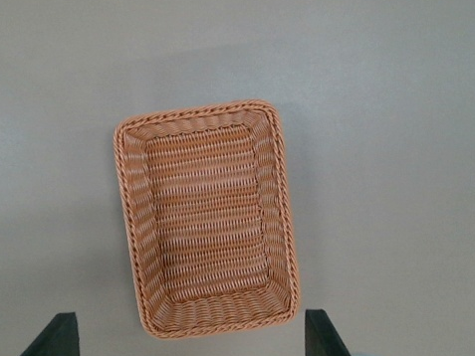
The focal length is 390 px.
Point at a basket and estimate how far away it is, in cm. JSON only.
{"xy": [202, 170], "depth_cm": 61.6}
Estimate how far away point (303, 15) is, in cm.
59.5
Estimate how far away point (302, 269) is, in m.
0.636
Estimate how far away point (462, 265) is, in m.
0.634
